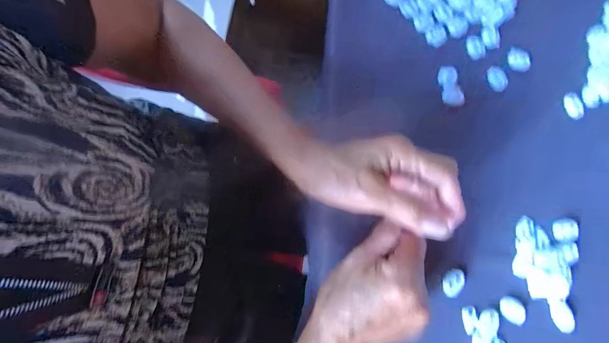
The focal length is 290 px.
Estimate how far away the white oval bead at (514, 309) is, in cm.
26.4
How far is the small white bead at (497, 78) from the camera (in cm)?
31.4
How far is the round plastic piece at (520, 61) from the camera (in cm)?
32.0
